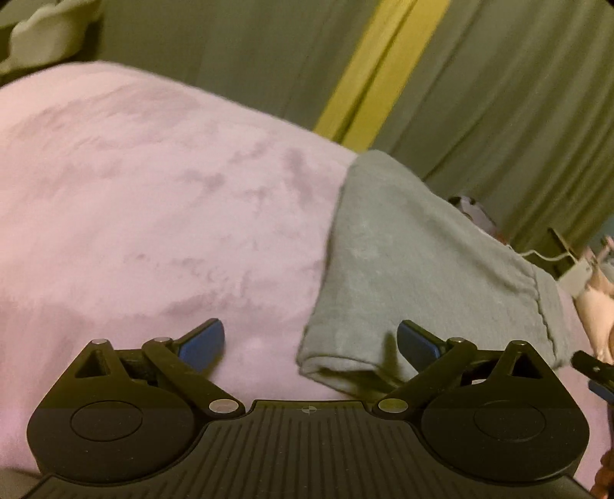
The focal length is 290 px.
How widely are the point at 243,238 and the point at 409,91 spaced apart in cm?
94.1

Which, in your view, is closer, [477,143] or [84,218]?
[84,218]

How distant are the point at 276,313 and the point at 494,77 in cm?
116.1

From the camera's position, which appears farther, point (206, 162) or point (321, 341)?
point (206, 162)

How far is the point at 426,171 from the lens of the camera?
1.084 m

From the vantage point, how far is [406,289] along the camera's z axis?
20.3 centimetres

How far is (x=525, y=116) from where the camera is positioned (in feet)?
2.734

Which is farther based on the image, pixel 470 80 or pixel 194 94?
pixel 470 80

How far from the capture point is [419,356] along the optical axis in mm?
118

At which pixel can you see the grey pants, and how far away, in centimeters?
[415,276], 21.6 centimeters

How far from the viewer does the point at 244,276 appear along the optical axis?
19.9 cm

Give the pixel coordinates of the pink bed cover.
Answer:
[154,215]

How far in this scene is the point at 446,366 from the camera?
7.9 centimetres

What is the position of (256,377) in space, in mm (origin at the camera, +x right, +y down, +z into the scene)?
(-33, 73, 160)

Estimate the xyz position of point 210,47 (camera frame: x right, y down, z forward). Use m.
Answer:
(-0.378, -0.779, 0.817)

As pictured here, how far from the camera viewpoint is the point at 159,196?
0.211 meters

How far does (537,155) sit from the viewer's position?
927 mm

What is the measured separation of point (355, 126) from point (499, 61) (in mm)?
660

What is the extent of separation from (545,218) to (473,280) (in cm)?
129.0
